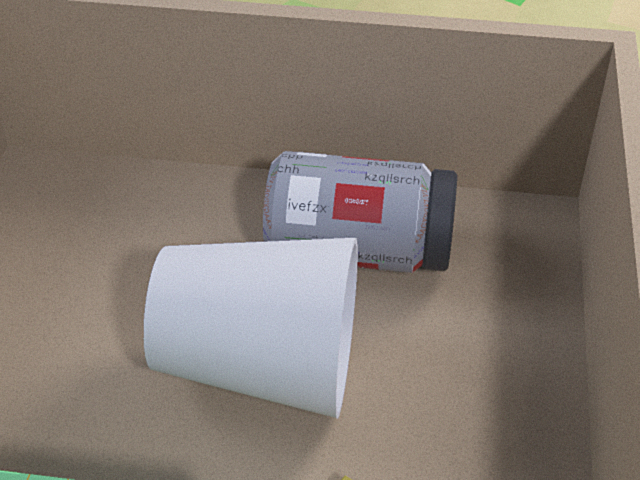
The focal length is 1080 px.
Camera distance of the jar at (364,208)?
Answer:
Close to 59.3 cm.
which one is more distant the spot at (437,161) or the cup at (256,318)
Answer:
The spot at (437,161) is further away.
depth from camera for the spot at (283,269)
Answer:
The spot at (283,269) sits about 51.6 cm away.
